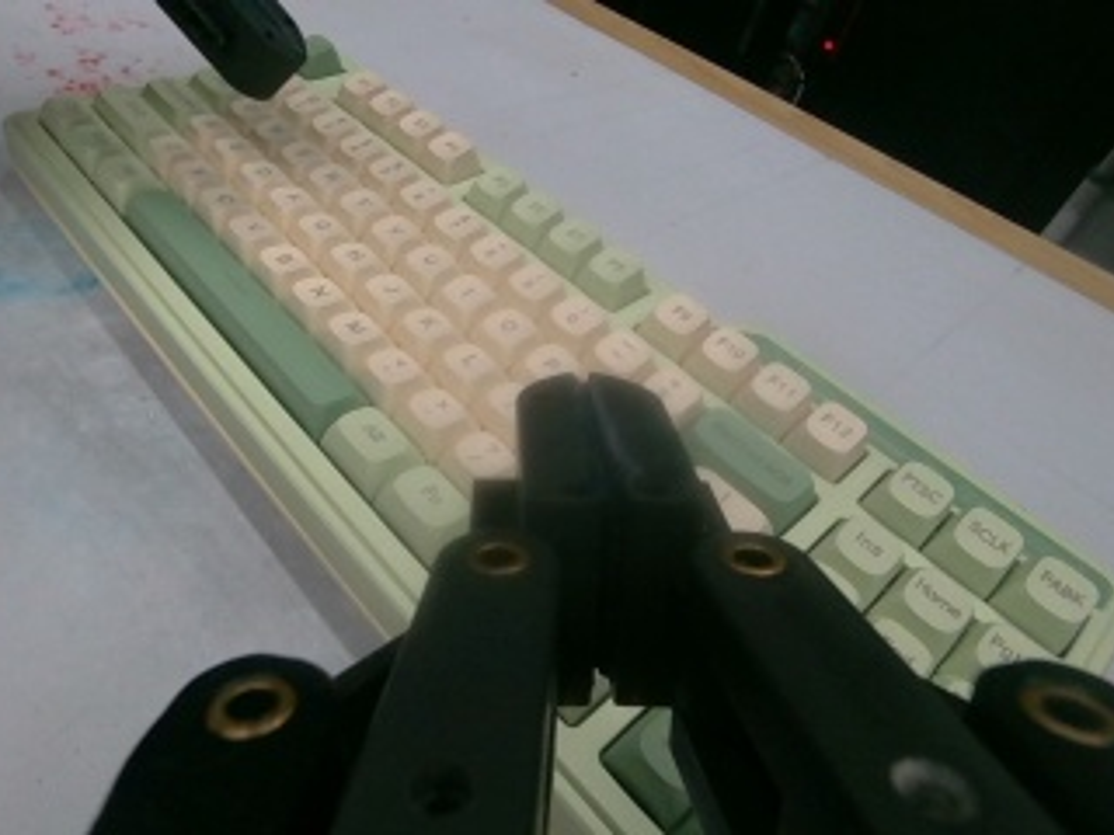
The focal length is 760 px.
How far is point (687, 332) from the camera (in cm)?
22.9
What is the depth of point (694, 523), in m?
0.080
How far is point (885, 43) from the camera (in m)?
1.644
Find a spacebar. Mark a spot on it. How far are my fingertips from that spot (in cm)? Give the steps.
Where the fingertips would meet: at (580, 461), depth ~ 11.2 cm
Spacebar: at (290, 360), depth ~ 20.4 cm
Forward = object depth - fingertip depth = 20.4 - 11.2 = 9.2 cm
Right of the fingertips ~ -7.1 cm
Down from the fingertips ~ -2.2 cm
Total distance = sqrt(forward**2 + right**2 + down**2) = sqrt(9.2**2 + (-7.1)**2 + (-2.2)**2) = 11.8 cm
